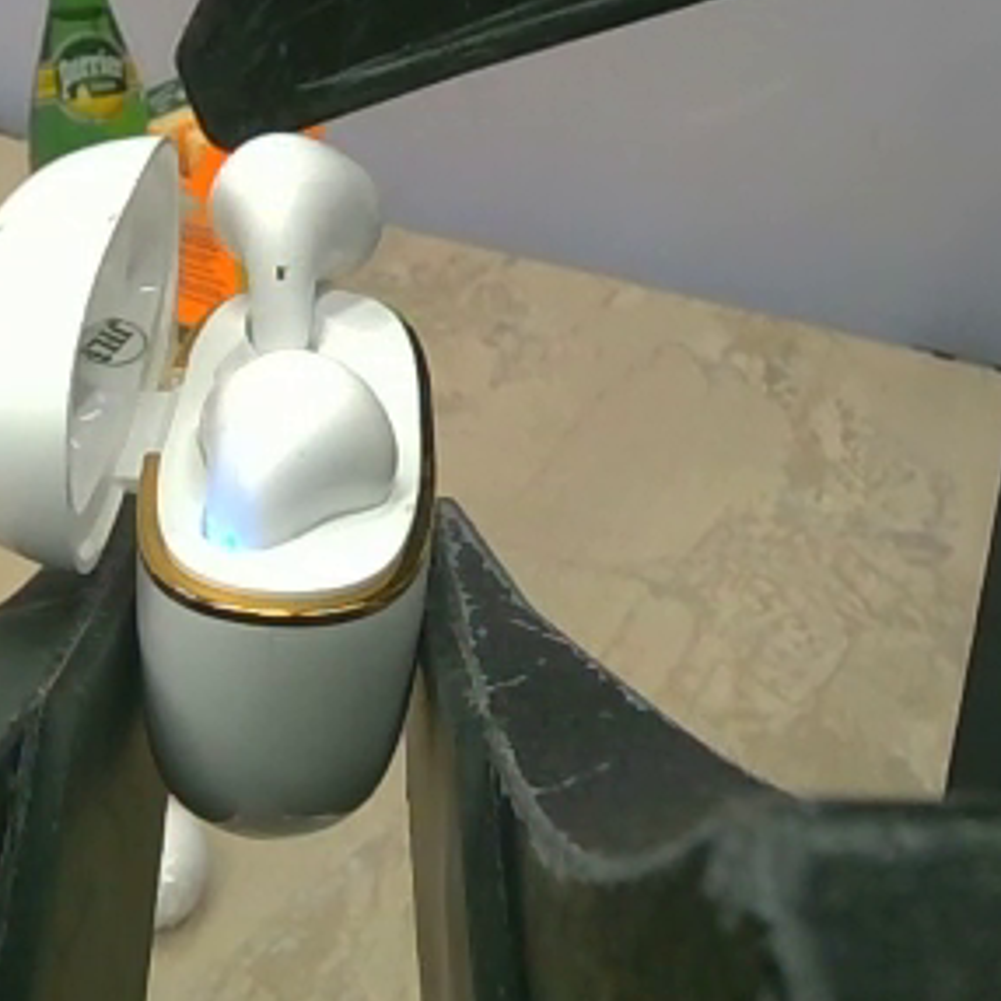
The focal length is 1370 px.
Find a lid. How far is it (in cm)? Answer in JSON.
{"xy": [54, 313], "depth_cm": 9.6}
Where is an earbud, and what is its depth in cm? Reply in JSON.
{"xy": [295, 204], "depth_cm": 12.4}
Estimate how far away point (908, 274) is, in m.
0.713
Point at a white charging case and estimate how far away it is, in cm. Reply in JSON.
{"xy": [281, 652], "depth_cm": 9.4}
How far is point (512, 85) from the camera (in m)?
0.771
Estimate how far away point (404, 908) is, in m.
0.413
